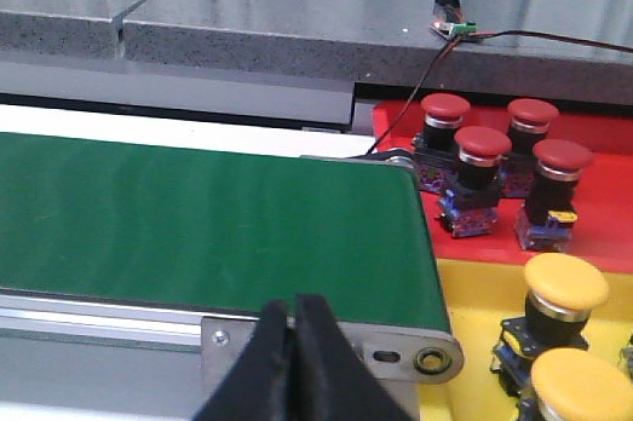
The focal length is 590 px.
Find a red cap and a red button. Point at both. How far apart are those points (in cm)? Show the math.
Red cap: at (533, 111), depth ≈ 45.9 cm
Red button: at (560, 154), depth ≈ 39.6 cm
Difference across the image ≈ 3.6 cm
Depth difference = 45.9 − 39.6 = 6.3 cm
Distance = √(difference across the image² + depth difference²) = √(3.6² + 6.3²) = 7.3 cm
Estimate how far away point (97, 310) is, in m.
0.263
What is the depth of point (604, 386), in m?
0.226
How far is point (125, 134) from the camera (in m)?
0.567
